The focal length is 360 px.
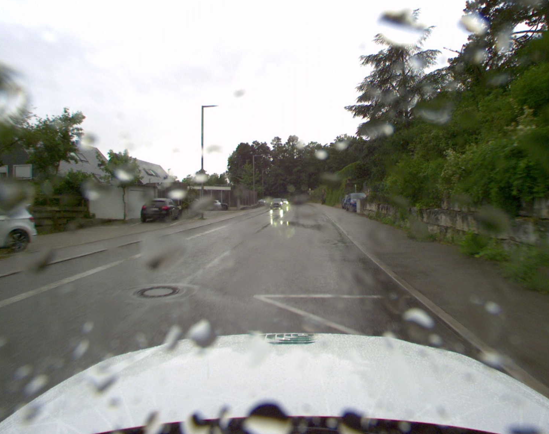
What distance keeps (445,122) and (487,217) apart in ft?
37.9

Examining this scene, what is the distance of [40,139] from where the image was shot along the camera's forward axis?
58.6 feet

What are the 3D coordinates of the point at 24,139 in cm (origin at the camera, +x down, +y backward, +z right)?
(-386, -1817, -1253)

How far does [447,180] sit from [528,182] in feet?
15.2

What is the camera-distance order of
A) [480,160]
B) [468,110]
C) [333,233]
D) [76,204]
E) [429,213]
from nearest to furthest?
[480,160]
[429,213]
[333,233]
[468,110]
[76,204]

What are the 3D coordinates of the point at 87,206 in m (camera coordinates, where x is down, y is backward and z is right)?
(-0.69, -23.99, -12.26)

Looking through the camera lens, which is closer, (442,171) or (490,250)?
(490,250)

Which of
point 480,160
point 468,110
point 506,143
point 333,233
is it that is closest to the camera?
point 506,143

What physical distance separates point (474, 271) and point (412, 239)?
5.05m

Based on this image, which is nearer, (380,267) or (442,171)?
(380,267)

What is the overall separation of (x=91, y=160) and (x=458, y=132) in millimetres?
20145

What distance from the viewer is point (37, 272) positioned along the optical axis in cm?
767

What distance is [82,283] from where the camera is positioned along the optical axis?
266 inches

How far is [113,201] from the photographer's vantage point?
2351 centimetres

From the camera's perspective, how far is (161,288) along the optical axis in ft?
21.2

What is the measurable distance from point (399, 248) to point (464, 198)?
2482 millimetres

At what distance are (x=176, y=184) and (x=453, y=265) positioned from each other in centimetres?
3019

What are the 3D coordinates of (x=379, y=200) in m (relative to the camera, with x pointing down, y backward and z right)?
(-1.13, -24.77, 7.27)

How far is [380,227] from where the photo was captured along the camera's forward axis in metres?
16.8

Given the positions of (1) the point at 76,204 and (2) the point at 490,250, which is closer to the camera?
(2) the point at 490,250

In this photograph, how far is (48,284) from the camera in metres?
6.59

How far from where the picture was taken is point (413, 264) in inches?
313

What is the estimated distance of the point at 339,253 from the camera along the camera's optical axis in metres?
9.97
